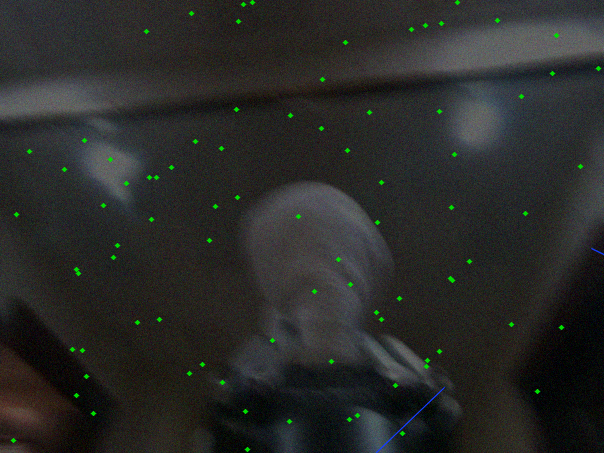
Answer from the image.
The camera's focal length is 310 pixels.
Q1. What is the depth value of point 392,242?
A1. Point 392,242 sits about 3.9 ft away.

